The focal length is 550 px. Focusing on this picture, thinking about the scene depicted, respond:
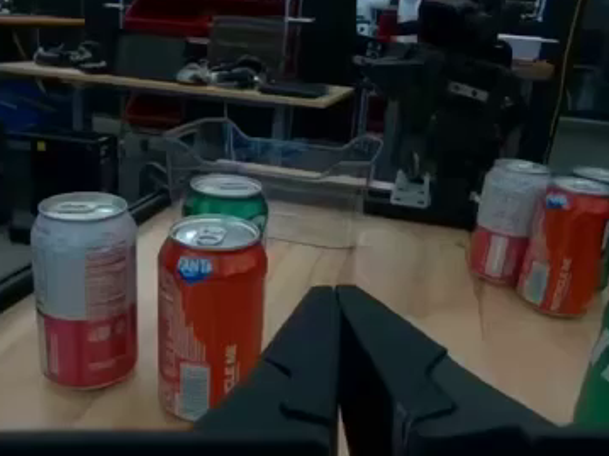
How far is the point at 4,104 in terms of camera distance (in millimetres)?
3236

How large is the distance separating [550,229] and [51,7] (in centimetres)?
410.1

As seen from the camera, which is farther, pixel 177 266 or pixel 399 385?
pixel 177 266

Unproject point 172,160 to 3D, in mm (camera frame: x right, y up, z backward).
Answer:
(-158, 81, -646)

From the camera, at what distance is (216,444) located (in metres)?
0.035

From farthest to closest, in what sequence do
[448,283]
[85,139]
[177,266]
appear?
[85,139], [448,283], [177,266]

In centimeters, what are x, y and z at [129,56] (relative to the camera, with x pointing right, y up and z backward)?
(-93.5, 91.4, -286.8)

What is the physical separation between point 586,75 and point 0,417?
15.086 ft

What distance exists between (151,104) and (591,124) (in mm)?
3270

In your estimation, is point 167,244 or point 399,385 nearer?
point 399,385

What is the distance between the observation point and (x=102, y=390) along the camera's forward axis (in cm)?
36.4

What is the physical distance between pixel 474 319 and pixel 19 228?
260.5cm

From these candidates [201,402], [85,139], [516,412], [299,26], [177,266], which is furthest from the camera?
[299,26]

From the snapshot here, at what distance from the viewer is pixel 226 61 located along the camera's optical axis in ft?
9.913

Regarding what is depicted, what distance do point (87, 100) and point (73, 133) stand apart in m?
0.853

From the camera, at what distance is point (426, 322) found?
49.7 cm

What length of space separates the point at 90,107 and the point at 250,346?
3520 mm

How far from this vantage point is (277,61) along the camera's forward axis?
298.8 cm

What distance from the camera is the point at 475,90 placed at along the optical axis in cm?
55.1

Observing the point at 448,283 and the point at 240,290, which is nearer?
the point at 240,290

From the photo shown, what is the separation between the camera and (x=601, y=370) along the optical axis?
310 millimetres

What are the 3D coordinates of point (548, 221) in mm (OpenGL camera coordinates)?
(221, 6, -507)

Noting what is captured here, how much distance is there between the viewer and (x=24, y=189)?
8.527 feet
